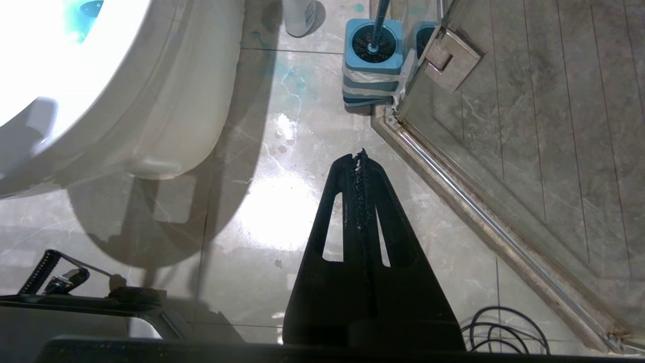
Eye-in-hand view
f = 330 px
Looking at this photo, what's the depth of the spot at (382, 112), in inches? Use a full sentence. The distance from the camera to the spot at (382, 112) is 26.8 inches.
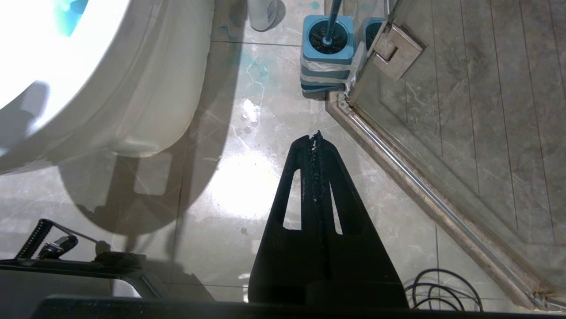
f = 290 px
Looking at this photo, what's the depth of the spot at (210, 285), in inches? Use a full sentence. The distance from the camera to the spot at (210, 285) is 24.4 inches.
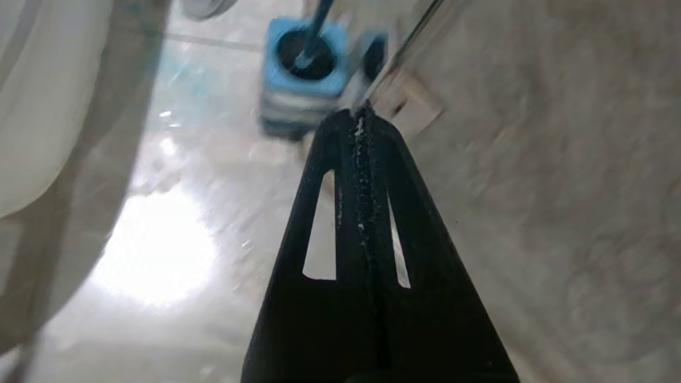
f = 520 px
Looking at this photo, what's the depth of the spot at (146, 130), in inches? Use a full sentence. The distance from the camera to the spot at (146, 130) is 29.1 inches.
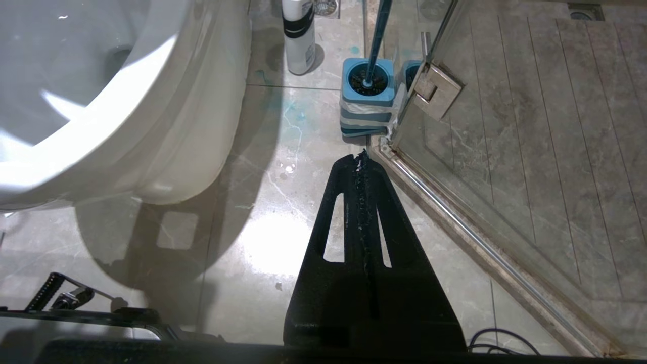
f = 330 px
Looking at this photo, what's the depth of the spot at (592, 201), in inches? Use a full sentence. The distance from the camera to the spot at (592, 201) is 16.1 inches.
